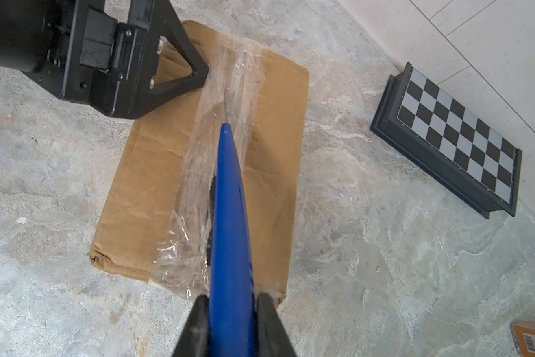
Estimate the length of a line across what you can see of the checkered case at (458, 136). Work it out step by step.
True span ~ 13.0 cm
Opposite edges: (430, 174), (475, 115)
Span in pixels = sqrt((475 - 430)**2 + (174 - 115)**2) = 74 px
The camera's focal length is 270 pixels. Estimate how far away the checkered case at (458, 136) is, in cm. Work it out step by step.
Depth = focal length * true span / span in pixels = 270 * 13.0 / 74 = 47.4 cm
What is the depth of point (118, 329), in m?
0.285
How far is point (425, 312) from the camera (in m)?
0.383
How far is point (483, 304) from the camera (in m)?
0.412
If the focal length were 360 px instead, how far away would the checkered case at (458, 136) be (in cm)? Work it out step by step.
Depth = focal length * true span / span in pixels = 360 * 13.0 / 74 = 63.2 cm
